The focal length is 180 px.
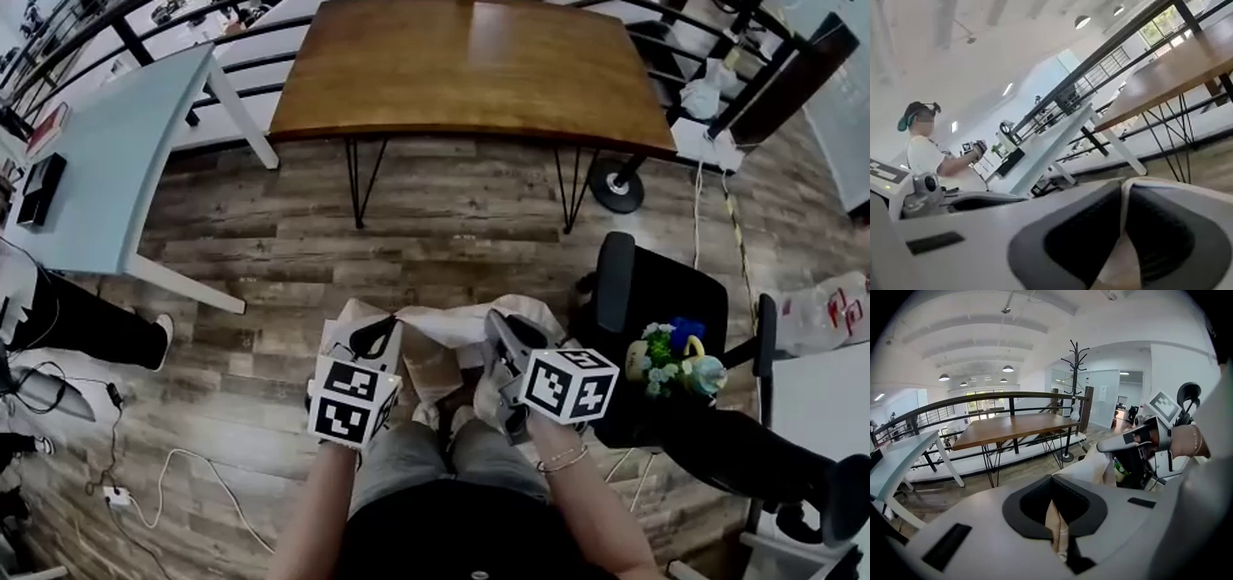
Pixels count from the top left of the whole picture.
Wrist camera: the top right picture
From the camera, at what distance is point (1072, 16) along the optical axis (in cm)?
511.9

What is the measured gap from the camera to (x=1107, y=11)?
5.006 meters

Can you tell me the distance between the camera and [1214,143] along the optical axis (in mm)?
898

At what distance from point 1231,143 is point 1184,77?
0.848 m

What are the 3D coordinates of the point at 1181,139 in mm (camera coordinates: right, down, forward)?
(959, 8, 1145)

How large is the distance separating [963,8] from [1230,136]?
15.442 feet

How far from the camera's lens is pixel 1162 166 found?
4.054 feet

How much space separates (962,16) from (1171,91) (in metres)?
4.510

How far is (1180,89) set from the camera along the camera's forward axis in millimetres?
392

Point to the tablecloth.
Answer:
[1109, 281]

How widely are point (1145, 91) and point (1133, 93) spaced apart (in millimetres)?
92

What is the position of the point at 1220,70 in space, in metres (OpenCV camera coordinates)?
(0.401, -0.164, 0.281)

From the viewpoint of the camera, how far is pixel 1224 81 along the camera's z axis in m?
0.685

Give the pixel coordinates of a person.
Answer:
(924, 141)

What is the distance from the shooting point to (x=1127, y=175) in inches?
61.46

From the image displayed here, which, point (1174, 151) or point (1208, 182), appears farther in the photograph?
point (1174, 151)

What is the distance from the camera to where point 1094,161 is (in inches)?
83.72

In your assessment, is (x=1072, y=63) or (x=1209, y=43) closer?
(x=1209, y=43)

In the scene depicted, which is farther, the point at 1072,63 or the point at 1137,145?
the point at 1072,63
